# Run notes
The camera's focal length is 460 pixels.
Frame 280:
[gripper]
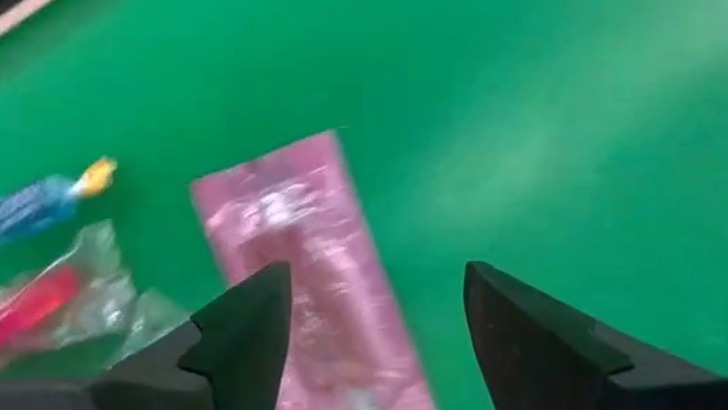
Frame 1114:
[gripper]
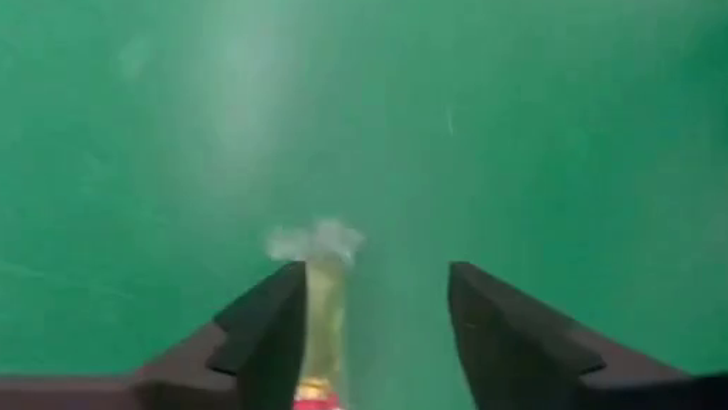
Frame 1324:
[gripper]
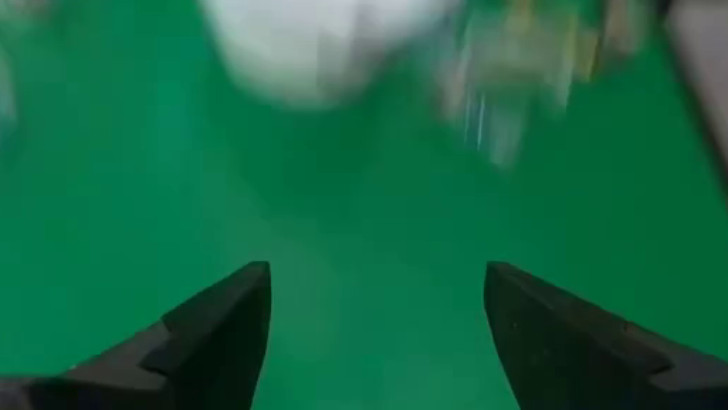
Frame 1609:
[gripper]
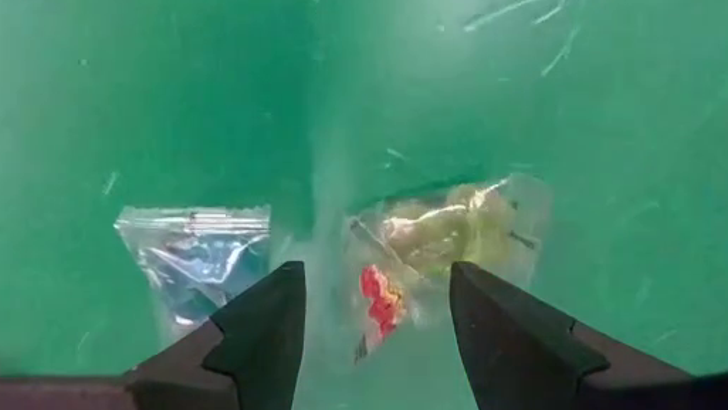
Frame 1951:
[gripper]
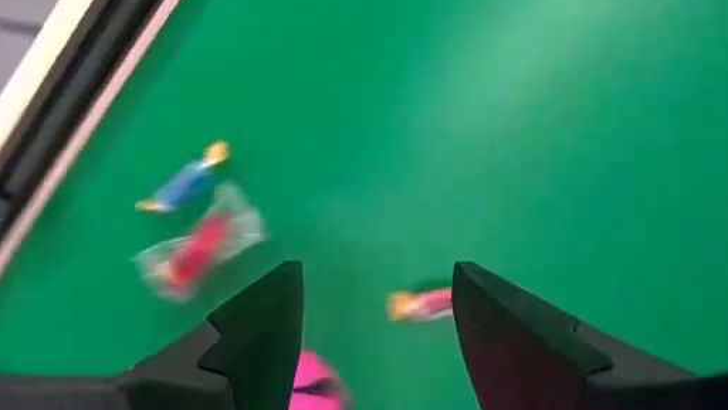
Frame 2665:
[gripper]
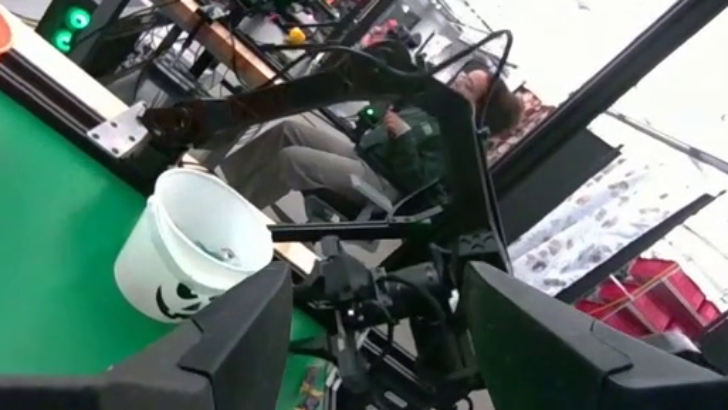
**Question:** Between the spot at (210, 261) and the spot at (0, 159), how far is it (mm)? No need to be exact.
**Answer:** 269 mm

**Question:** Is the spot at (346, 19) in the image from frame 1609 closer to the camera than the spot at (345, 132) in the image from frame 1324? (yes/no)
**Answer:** yes

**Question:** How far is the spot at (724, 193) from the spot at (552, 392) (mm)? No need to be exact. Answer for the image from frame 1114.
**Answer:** 233 mm

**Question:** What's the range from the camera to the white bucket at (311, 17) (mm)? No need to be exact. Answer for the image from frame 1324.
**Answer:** 190 mm

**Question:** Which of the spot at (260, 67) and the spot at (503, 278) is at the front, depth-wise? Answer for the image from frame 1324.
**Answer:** the spot at (503, 278)

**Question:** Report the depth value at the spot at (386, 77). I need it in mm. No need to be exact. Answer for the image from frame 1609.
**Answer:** 108 mm

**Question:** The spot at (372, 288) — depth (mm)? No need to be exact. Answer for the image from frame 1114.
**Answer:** 171 mm

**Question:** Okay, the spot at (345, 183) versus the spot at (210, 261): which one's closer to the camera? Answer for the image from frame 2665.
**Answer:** the spot at (210, 261)

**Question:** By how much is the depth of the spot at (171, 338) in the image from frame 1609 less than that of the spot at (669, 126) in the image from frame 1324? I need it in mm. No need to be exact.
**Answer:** 182 mm

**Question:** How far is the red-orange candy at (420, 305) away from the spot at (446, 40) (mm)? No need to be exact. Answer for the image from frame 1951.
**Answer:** 145 mm

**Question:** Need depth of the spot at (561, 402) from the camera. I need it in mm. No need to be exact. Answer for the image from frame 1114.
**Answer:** 63 mm

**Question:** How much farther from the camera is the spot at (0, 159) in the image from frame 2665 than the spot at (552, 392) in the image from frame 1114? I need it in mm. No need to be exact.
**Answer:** 406 mm

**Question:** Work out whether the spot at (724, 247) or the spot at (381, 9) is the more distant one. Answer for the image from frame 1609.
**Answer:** the spot at (724, 247)

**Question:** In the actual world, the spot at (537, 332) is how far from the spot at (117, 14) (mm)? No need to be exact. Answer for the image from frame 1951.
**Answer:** 251 mm

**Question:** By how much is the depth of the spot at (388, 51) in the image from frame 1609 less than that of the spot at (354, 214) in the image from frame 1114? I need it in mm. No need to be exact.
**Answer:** 66 mm

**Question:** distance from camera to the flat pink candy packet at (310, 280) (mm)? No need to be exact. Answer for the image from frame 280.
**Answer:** 166 mm

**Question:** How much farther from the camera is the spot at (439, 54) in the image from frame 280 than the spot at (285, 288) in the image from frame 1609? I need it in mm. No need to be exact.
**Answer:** 82 mm

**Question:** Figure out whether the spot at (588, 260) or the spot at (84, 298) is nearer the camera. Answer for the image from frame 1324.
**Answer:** the spot at (84, 298)

